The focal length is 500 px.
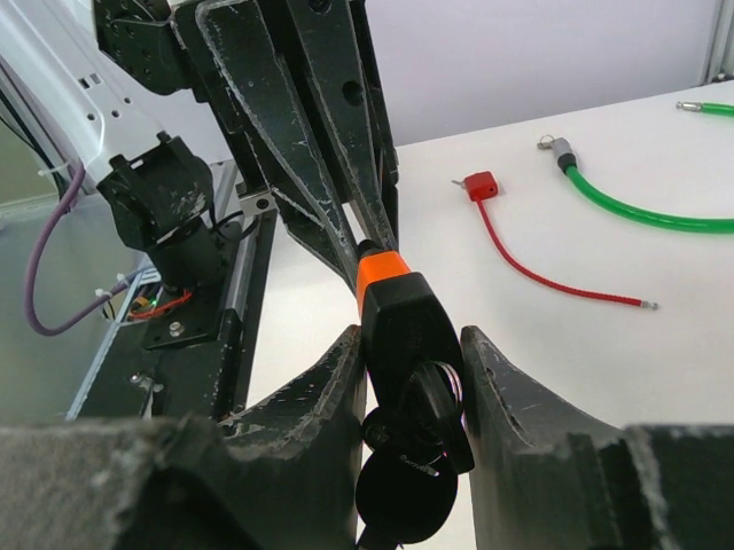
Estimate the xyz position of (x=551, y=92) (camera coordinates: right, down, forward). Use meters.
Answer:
(0.288, -0.287, 0.747)

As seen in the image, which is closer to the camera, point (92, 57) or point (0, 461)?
point (0, 461)

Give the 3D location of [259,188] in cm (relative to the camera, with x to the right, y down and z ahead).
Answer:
(-5.0, -4.1, 23.8)

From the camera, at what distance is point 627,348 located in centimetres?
35.8

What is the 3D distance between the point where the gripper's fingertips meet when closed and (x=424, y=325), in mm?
31

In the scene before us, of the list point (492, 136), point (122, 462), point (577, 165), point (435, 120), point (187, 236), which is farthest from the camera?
point (435, 120)

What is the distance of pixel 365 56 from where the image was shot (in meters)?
0.195

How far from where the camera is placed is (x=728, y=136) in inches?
21.77

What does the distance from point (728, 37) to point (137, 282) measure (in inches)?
34.92

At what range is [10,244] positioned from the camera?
718 millimetres

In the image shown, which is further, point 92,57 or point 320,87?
point 92,57

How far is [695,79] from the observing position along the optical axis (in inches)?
29.19

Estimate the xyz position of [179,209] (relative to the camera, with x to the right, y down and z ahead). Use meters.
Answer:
(-0.168, -0.059, 0.463)

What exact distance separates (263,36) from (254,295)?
0.372 m

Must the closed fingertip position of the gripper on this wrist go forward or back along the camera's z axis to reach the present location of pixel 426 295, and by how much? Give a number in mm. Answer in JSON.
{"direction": "back", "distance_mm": 30}

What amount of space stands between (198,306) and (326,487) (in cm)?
45.9

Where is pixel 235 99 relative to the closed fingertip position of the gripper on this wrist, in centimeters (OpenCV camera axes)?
(-6.3, -8.4, 4.2)

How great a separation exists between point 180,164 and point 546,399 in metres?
0.446

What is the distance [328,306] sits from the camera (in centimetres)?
47.5

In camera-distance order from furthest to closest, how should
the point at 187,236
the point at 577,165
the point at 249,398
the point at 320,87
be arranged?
the point at 577,165, the point at 187,236, the point at 249,398, the point at 320,87

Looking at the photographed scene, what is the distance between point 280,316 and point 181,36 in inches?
12.48

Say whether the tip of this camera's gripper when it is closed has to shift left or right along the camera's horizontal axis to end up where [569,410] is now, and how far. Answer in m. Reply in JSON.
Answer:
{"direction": "right", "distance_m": 0.020}

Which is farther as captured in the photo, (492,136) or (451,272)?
(492,136)

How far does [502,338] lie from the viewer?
395mm

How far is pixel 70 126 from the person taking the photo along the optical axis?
426 millimetres

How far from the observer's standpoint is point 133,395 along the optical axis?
43.3cm

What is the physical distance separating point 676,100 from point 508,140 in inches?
9.84
